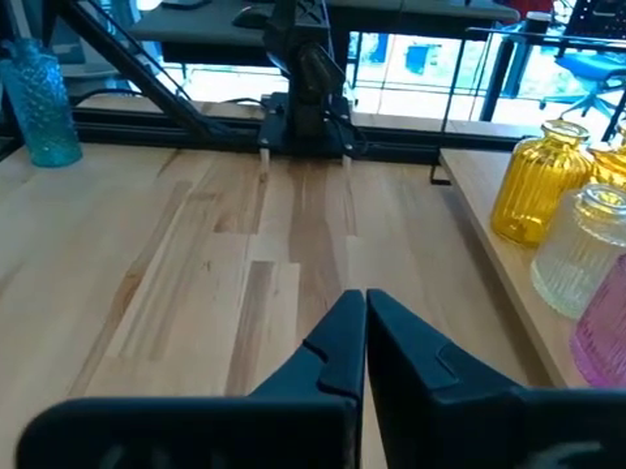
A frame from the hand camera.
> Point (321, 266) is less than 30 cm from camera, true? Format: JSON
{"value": false}
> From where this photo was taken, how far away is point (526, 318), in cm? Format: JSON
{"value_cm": 29.5}
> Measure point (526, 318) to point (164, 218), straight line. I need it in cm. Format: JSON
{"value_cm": 34.1}
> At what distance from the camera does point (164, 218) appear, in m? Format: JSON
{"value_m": 0.434}
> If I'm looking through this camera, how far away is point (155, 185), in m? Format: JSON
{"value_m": 0.485}
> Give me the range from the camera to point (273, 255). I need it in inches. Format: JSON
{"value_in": 15.6}
